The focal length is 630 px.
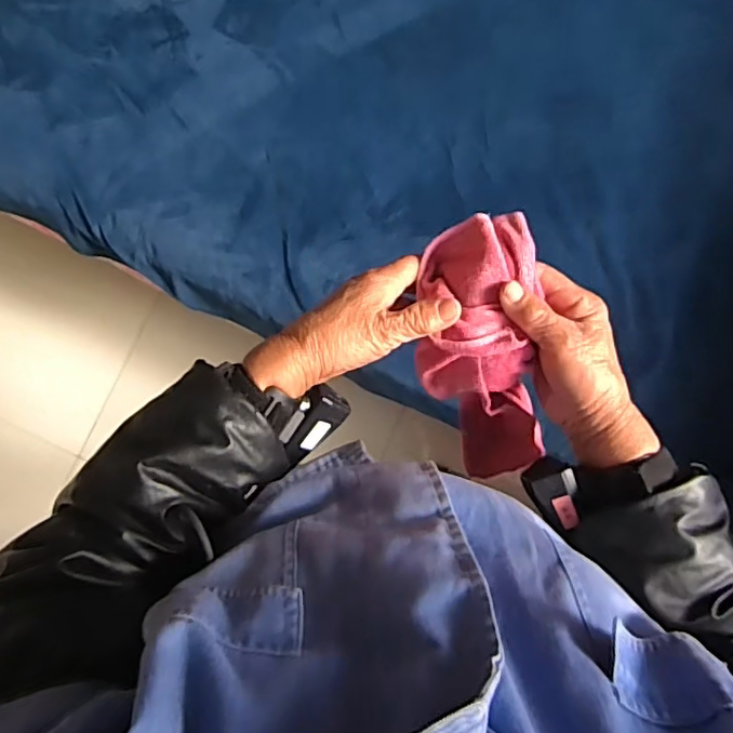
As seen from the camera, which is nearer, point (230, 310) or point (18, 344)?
point (230, 310)

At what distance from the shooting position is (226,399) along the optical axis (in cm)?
39.3

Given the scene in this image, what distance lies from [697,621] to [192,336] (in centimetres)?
114.2

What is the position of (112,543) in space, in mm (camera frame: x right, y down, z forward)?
(-151, 105, 372)

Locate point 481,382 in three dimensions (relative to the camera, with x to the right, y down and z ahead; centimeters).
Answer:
(8.2, 1.1, 45.7)

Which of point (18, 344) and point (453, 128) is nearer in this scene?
point (453, 128)

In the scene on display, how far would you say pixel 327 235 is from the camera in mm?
930

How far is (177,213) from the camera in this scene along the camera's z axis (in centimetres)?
91.7

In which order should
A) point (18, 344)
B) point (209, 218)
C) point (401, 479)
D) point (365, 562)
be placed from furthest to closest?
1. point (18, 344)
2. point (209, 218)
3. point (401, 479)
4. point (365, 562)

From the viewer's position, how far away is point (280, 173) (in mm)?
919

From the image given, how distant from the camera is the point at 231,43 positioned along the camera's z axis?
3.097 ft

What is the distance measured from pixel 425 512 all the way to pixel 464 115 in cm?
73.7

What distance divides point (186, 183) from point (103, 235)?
0.511 feet

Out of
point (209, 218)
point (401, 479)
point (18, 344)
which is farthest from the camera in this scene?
point (18, 344)

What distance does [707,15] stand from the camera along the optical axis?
94.3cm

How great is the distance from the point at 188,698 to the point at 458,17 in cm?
98.2

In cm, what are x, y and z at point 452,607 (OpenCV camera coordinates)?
(3.9, 10.8, 28.8)

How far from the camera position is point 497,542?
0.375m

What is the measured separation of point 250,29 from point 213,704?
969 mm

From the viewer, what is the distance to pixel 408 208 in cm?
93.8

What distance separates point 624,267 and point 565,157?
0.611 ft

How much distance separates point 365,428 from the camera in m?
1.374

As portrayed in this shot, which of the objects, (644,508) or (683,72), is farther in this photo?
(683,72)
